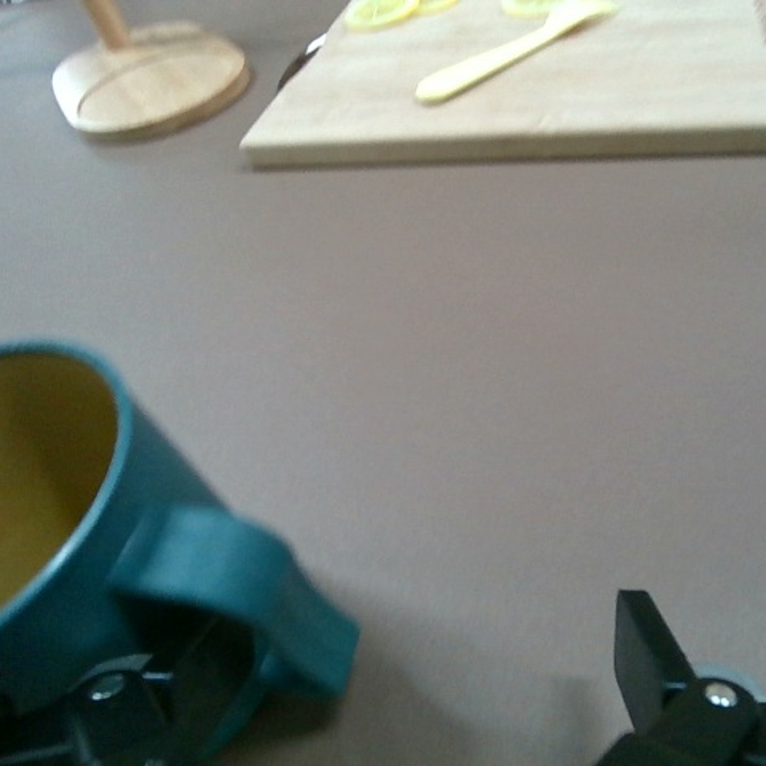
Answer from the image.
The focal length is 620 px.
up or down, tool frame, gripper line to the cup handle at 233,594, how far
2.9 centimetres up.
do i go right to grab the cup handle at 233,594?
No.
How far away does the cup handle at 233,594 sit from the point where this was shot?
11.3 centimetres.
